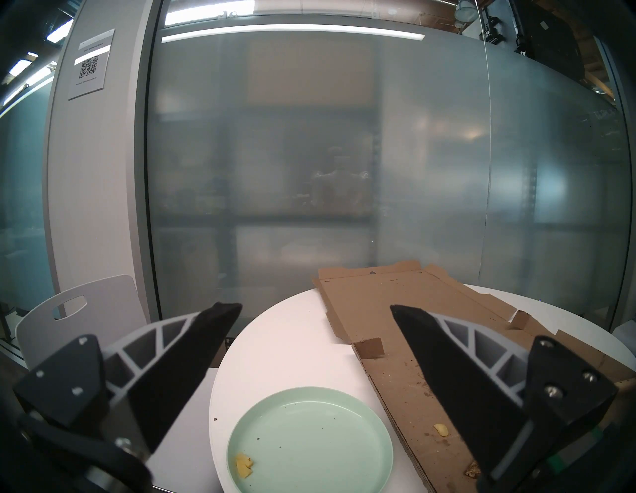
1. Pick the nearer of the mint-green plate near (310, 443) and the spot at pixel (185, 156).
the mint-green plate near (310, 443)
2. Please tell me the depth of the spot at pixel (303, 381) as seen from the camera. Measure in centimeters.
37.6 centimeters
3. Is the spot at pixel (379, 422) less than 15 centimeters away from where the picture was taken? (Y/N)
N
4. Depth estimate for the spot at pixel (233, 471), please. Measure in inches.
8.2 inches
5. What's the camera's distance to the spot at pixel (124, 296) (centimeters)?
69.3 centimeters
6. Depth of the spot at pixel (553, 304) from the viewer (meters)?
1.026 meters
